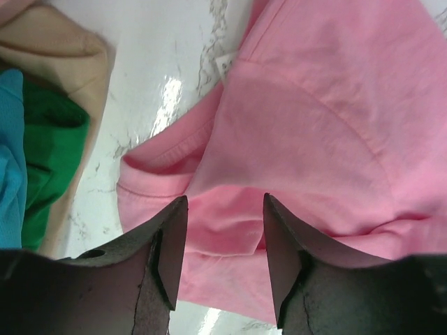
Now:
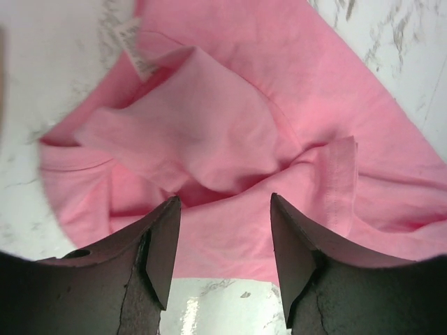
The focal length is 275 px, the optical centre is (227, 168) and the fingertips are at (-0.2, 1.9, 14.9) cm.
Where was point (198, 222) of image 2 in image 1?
[257, 266]
